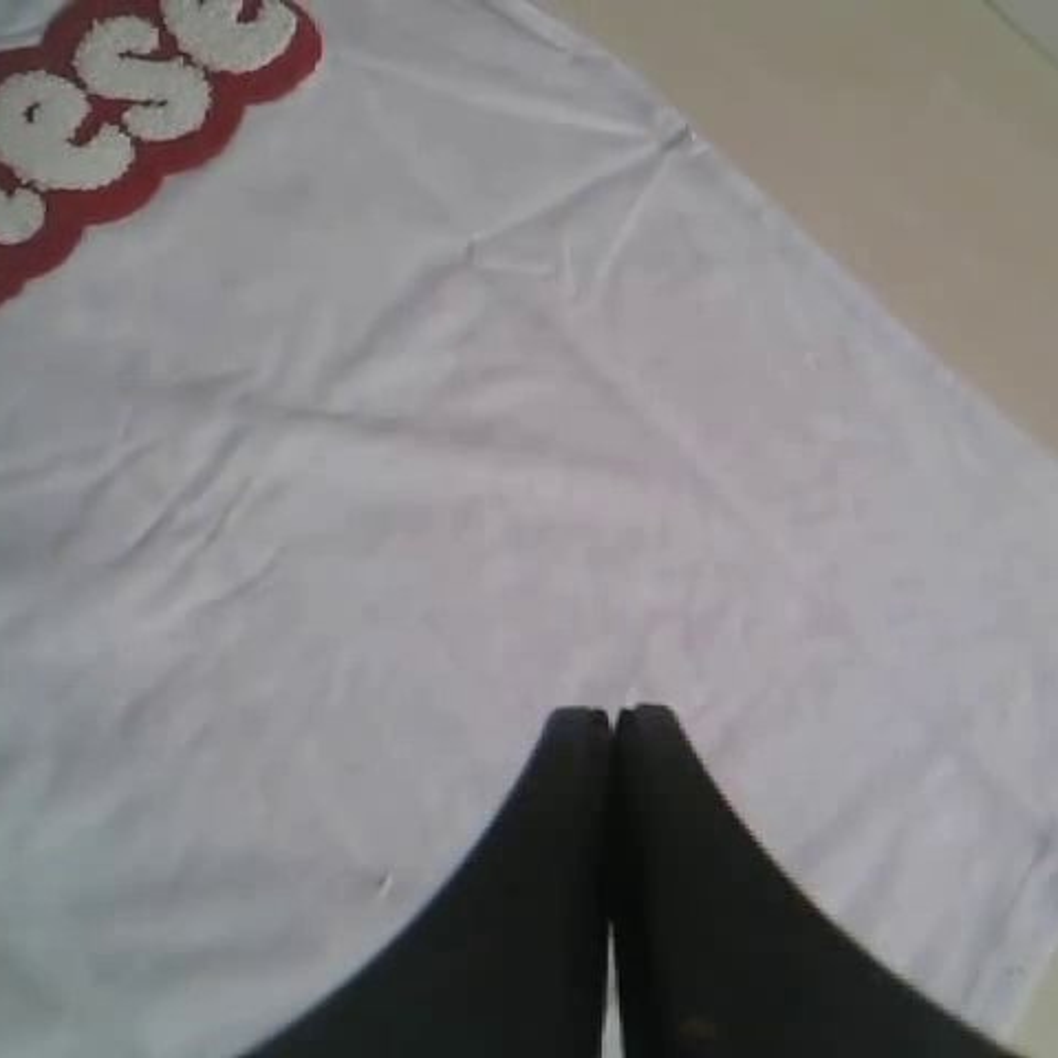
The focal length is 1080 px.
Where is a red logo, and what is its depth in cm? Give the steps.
Location: (58, 133)
Opposite edges: (6, 53), (122, 216)
Apparent size = sqrt((122 - 6)^2 + (216 - 53)^2) = 200 px
True size ≈ 6.6 cm
Distance from the camera = focal length * true size / apparent size = 1080 * 6.6 / 200 = 35.6 cm
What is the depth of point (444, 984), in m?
0.068
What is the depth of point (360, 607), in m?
0.346
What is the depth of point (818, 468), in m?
0.410
